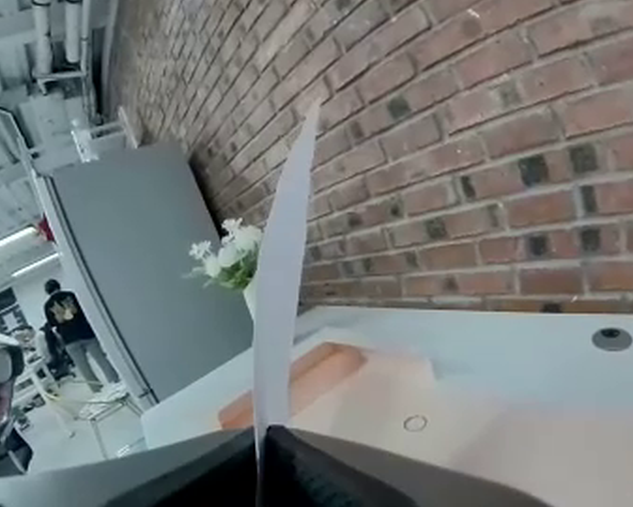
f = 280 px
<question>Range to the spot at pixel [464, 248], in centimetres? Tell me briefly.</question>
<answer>The spot at pixel [464, 248] sits 52.1cm from the camera.</answer>
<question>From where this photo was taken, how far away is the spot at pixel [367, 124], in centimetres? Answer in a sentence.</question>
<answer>The estimated depth of the spot at pixel [367, 124] from the camera is 56.9cm.</answer>
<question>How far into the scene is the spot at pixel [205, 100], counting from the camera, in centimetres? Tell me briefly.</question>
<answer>The depth of the spot at pixel [205, 100] is 92.1cm.</answer>
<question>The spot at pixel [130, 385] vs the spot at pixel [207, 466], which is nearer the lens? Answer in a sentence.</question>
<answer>In this photo, of the spot at pixel [130, 385] and the spot at pixel [207, 466], the one closer to the camera is the spot at pixel [207, 466].</answer>
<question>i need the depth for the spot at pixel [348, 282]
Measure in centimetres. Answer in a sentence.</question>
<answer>Measured from the camera, the spot at pixel [348, 282] is 77.9cm away.</answer>
